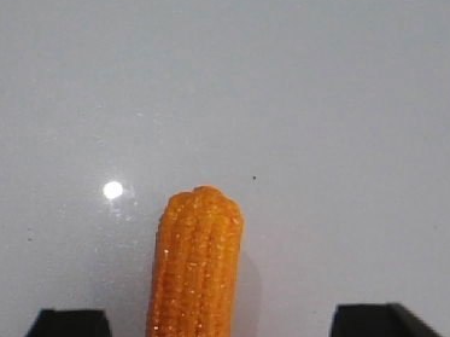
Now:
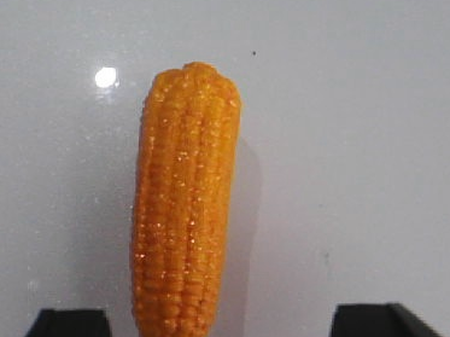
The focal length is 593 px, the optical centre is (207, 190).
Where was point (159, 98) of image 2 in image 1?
[173, 216]
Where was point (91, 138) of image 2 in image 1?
[111, 250]
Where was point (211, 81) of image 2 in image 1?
[218, 202]
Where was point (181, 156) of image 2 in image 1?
[191, 266]
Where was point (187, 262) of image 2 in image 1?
out of view
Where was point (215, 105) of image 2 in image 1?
[220, 223]
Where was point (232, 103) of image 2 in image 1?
[235, 221]
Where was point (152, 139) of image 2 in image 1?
[166, 252]
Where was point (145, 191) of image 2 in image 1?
[159, 297]
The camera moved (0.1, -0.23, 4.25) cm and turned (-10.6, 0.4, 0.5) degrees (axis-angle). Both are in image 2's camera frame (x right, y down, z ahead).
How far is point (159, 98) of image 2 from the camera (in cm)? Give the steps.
Same point in image 1: (173, 216)
Lens distortion: small
Without the rotation = (173, 216) rotated by (10.6, -0.4, -0.5) degrees = (168, 106)
Shift in x = 168 − 159 = 9 px, too small to triangulate
Estimated depth ≈ 26.7 cm
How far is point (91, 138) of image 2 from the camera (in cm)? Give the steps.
Same point in image 1: (111, 250)
Lens distortion: small
Without the rotation = (111, 250) rotated by (10.6, -0.4, -0.5) degrees = (107, 141)
Shift in x = 107 − 91 = 16 px
Pixels from centre = 107 − 207 = -100 px
Depth = (focal length × move right − pixels from centre × move ahead) / shift = (593 × 0.1 − (-100) × 4.25) / 16 = (59.3 − (-425)) / 16 = 484.3 / 16 = 30.3 cm
